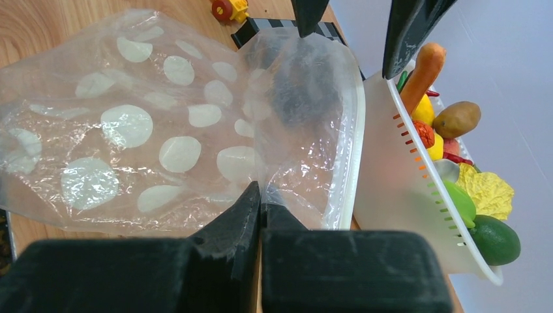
Assuming they are the same real size, which would fill less of this camera's frame, the carrot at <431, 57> or the yellow fruit at <427, 114>?
the yellow fruit

If the yellow fruit at <427, 114> were perfectly sharp in this shot, would any blur on the carrot come from it being in front of the focus or behind the focus?
in front of the focus

If the photo were rotated a quarter turn counterclockwise, would the carrot end up nearer the bottom or top?
top

